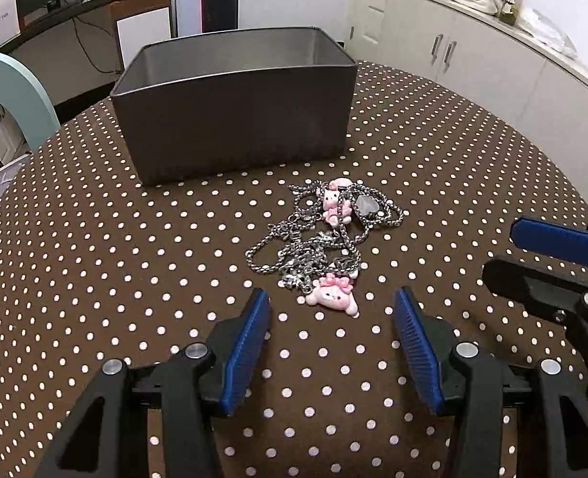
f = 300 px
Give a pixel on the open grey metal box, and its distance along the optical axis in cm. (234, 113), 15.0 cm
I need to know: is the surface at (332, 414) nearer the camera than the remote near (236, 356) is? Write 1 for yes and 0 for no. This photo doesn't show any remote.
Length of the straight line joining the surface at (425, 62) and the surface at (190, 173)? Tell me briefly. Approximately 111.2 cm.
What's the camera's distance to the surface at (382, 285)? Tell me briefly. Roughly 13.9 cm from the viewpoint.
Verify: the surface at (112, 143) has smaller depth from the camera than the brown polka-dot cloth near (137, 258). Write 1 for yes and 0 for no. 0
